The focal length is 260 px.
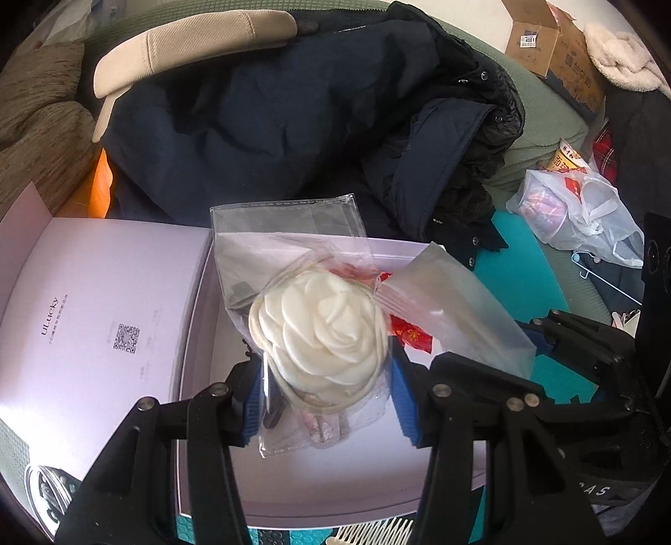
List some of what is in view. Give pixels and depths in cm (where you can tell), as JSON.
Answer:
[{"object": "cardboard box", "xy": [554, 46]}, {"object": "dark navy jacket", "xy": [294, 118], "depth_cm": 15.8}, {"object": "box lid", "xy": [84, 302]}, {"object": "cream fabric flower", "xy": [319, 327], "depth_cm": 9.7}, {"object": "open white box", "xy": [197, 336], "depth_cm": 16.5}, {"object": "pouch", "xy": [457, 310], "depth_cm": 9.6}]

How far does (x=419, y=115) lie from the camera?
0.660 feet

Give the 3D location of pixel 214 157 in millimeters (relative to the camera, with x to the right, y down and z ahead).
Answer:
(-80, -78, 154)

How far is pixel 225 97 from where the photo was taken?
0.546 ft

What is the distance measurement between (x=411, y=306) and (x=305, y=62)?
0.623ft

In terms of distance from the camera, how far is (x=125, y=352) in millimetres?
123

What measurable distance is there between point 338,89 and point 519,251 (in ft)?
1.277

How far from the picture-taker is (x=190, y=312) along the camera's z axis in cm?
15.9

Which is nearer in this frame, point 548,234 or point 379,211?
point 379,211

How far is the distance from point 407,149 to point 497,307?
16.2 centimetres

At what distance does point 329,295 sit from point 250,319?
1.31 inches

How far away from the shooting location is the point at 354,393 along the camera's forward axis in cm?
8.8

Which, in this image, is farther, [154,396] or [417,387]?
[154,396]

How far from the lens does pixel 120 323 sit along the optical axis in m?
0.133

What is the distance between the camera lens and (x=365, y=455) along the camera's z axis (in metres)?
0.165

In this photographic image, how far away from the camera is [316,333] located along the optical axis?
0.312ft

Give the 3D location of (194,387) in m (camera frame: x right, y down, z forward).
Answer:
(-0.095, 0.082, 0.149)

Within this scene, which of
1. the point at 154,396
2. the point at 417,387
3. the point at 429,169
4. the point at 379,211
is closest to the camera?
the point at 417,387
